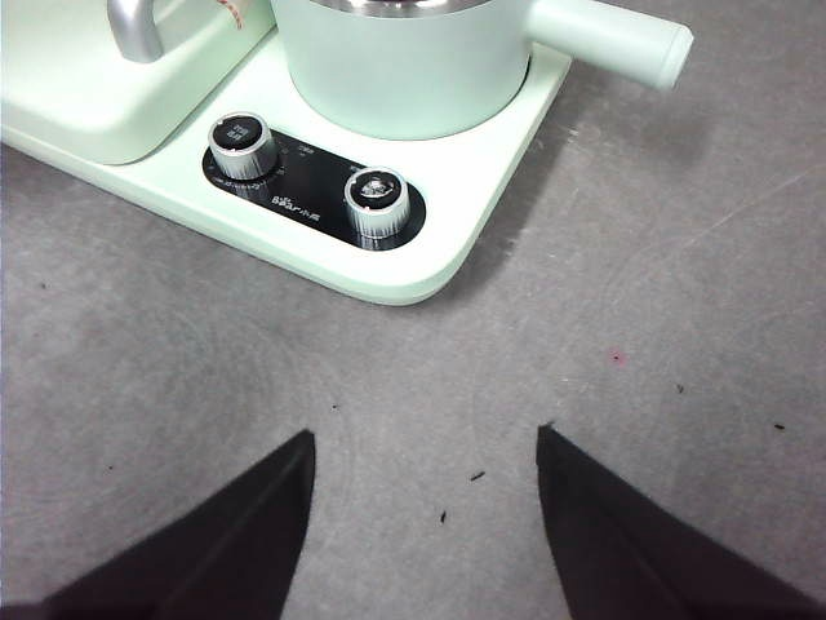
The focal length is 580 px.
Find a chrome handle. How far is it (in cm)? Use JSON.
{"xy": [130, 38], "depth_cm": 31.4}
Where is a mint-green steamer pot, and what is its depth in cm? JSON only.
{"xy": [403, 70], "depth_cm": 29.8}
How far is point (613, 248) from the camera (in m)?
0.371
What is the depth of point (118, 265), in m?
0.367
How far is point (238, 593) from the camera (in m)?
0.084
